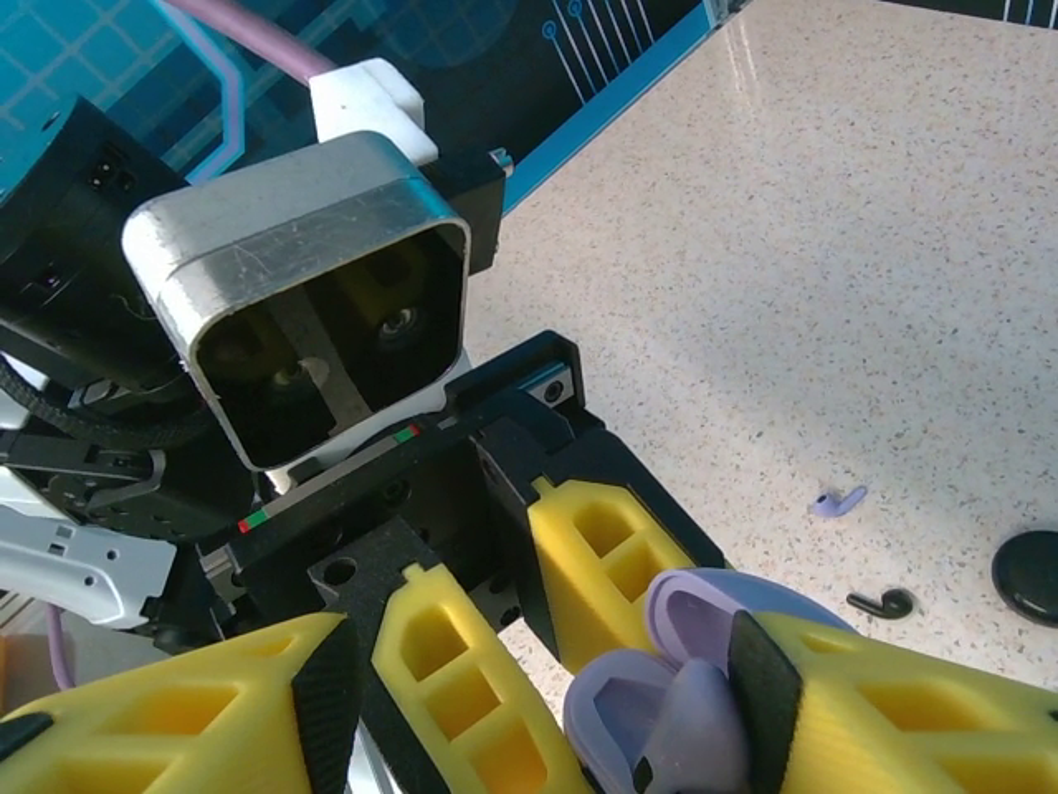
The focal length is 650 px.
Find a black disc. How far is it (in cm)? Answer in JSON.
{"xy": [1027, 561], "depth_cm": 32.9}
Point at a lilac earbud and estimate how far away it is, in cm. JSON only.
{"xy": [829, 505], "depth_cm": 39.8}
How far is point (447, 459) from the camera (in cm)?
13.6
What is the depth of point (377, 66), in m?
0.118
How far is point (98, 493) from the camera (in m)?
0.231
